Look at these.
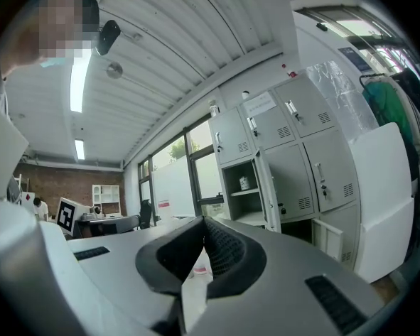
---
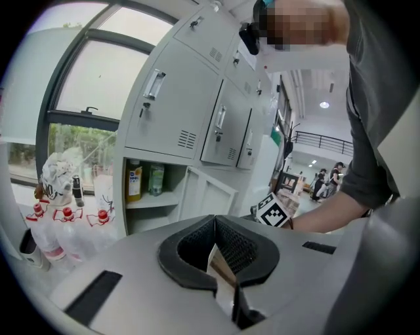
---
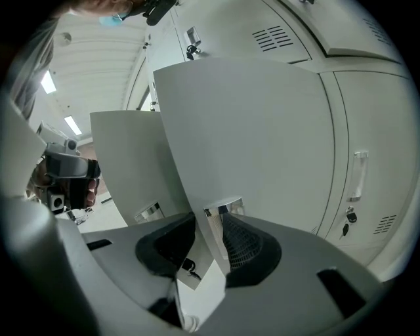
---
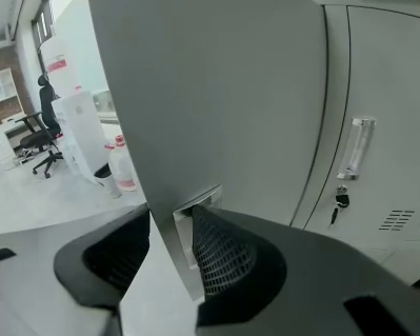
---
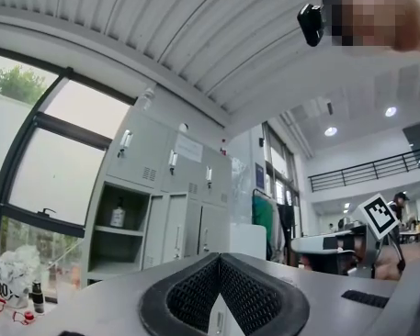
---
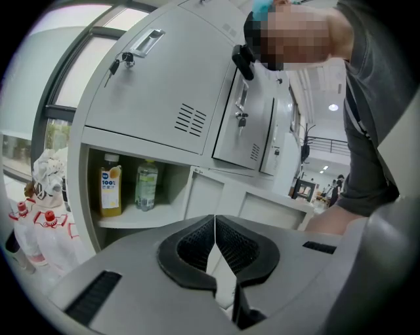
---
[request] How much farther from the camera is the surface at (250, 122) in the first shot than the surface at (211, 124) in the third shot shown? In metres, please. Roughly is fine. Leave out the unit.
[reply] 0.6
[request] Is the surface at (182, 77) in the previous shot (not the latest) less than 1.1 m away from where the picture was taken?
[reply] no
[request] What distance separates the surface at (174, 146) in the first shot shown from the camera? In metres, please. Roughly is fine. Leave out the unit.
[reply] 2.5
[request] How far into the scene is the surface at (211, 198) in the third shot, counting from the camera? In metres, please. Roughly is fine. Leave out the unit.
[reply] 0.1
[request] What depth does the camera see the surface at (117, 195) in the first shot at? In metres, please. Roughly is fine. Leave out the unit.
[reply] 3.3
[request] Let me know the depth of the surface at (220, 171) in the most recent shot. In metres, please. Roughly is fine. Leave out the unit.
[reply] 0.3
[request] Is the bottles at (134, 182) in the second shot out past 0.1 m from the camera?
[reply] yes
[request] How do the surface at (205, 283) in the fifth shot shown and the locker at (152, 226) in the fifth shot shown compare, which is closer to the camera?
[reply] surface at (205, 283) in the fifth shot shown
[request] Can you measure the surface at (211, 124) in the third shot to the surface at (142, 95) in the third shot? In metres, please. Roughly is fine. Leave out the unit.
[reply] 3.1
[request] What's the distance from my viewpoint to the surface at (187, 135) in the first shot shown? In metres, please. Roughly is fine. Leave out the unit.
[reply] 2.1
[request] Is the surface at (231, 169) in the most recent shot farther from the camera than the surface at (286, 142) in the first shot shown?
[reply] no
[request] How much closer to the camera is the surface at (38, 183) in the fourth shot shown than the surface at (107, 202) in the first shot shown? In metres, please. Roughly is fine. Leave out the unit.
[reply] 1.6
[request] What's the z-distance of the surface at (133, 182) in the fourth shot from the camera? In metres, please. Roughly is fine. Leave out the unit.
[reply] 1.0
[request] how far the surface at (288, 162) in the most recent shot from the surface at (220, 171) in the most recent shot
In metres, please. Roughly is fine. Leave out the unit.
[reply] 0.7
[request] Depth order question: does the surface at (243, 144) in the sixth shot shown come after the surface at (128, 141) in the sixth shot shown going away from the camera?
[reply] yes
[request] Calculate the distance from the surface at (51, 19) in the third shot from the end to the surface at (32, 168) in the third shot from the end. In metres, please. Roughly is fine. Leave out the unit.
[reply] 2.4
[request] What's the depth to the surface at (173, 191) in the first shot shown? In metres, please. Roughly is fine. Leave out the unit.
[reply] 2.3
